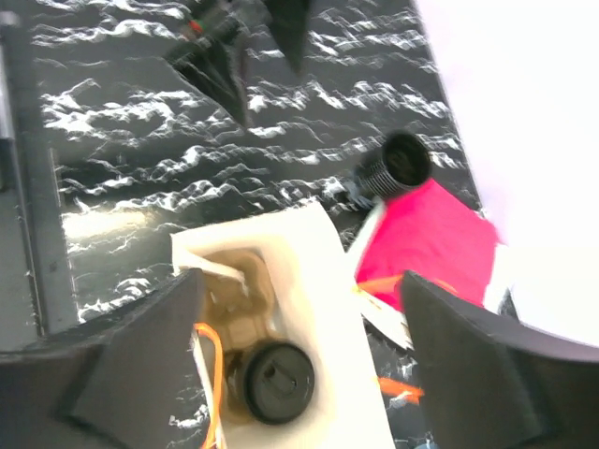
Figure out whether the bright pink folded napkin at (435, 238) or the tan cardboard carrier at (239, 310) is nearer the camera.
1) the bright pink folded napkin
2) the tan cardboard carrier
2) the tan cardboard carrier
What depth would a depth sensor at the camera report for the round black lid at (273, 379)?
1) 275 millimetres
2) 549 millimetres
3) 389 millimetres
3) 389 millimetres
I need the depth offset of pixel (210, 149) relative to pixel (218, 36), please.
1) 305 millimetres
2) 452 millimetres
1) 305 millimetres
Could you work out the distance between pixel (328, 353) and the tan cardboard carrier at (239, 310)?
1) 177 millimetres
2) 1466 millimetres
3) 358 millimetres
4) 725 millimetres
1) 177 millimetres
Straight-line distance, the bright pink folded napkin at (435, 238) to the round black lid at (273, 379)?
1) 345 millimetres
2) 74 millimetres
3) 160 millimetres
1) 345 millimetres
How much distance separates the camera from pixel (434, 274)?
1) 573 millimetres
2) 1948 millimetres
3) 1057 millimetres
1) 573 millimetres
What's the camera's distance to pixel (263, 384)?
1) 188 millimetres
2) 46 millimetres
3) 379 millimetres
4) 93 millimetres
3) 379 millimetres
